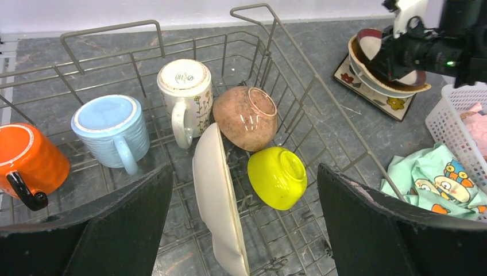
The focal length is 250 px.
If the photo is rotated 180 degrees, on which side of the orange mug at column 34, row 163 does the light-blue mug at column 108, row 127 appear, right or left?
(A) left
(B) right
A

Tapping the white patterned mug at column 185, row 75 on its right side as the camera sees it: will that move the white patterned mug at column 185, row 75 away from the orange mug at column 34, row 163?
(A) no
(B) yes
A

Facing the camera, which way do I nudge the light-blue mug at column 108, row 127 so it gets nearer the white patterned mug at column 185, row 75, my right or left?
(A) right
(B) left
B

